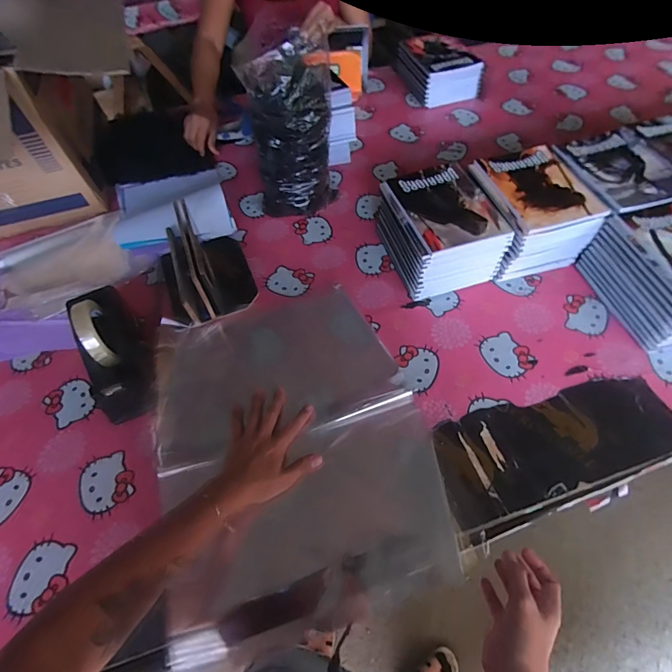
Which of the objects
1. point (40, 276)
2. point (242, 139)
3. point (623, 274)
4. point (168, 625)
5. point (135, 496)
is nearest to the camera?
point (168, 625)

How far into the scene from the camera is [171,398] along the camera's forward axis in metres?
0.617

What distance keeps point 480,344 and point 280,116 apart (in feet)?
1.714

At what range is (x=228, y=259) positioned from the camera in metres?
0.784

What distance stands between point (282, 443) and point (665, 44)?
170.5 cm

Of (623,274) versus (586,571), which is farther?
(586,571)

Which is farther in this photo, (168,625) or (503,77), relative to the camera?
(503,77)

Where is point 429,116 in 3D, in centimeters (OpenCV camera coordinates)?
(25.9, -60.5, 107.2)

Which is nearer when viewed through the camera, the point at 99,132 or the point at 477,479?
the point at 477,479

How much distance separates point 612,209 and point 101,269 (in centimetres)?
96.4

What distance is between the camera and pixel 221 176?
956 millimetres

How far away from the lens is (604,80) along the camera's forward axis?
114.0 cm

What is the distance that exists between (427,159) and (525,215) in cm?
40.0

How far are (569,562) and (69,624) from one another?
1436mm

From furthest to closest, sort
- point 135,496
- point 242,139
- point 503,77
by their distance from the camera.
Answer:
point 503,77 > point 242,139 > point 135,496

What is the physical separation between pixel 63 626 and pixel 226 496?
191 millimetres

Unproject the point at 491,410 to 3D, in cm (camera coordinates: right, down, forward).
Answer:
(24.0, 11.5, 60.0)

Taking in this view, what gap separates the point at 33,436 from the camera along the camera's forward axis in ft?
2.006

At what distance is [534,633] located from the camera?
0.382 meters

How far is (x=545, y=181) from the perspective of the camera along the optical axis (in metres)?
0.712

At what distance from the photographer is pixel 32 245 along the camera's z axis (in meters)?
0.839

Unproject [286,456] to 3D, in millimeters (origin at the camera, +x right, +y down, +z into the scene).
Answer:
(-72, 176, 570)

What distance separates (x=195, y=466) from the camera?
57.4 centimetres
